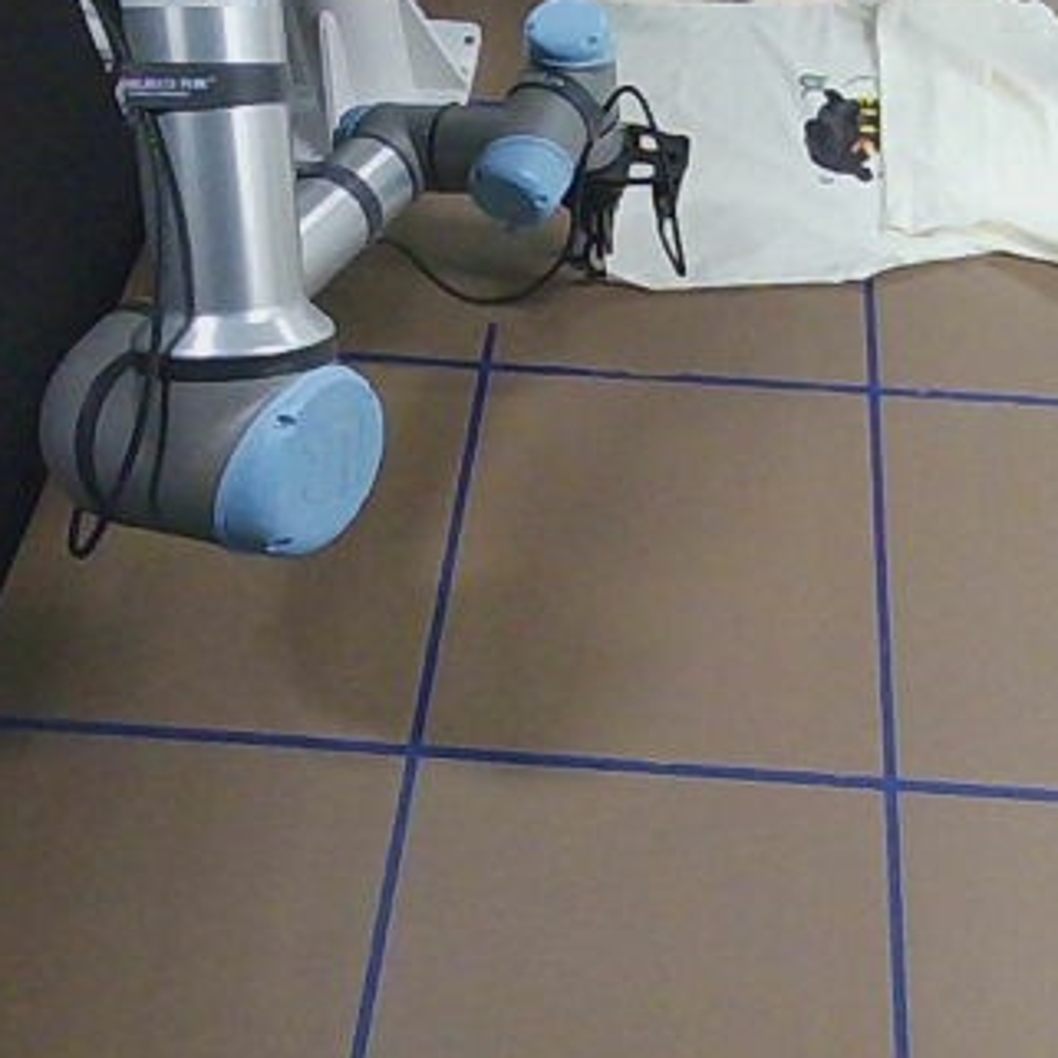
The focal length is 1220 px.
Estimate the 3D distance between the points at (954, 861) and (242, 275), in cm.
70.4
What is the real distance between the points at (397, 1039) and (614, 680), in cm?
32.0
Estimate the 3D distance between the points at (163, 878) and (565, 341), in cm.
61.5
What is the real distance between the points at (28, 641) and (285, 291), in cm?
58.0
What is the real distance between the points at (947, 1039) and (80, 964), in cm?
65.5
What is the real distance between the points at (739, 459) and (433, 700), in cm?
36.8
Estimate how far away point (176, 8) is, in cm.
63.4
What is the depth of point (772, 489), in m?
1.168
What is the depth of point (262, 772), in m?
1.009
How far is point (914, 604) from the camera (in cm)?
109.6
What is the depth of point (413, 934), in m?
0.939
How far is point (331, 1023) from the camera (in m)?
0.903
